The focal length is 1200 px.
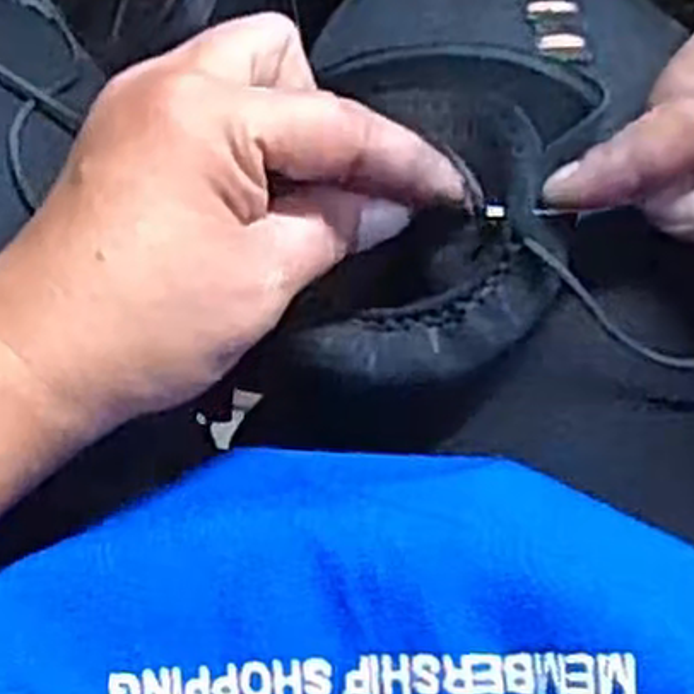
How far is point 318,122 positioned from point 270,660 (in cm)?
13.2

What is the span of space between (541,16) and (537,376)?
3.96 inches

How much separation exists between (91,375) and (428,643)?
10.6cm

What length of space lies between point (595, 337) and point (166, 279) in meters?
0.12

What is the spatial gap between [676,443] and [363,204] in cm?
10.1

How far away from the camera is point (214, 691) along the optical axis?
19.8 centimetres

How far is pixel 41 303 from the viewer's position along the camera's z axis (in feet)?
0.86

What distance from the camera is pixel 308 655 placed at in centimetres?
19.9

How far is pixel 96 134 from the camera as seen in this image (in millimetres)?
282

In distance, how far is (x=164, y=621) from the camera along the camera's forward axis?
0.20m

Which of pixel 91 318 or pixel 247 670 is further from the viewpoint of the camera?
pixel 91 318

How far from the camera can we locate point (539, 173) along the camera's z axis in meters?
0.31

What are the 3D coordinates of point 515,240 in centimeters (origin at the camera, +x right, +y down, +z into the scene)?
(4.2, -2.7, 31.5)

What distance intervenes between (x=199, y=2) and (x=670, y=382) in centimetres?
39.4

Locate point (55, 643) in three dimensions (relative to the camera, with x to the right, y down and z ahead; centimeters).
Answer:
(-4.8, 5.0, 19.6)

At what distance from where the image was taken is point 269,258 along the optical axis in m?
0.28

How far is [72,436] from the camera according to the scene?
26.9cm

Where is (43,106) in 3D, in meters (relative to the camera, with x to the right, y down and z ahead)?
(-0.089, -0.070, 0.344)

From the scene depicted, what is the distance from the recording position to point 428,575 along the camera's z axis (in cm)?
19.8
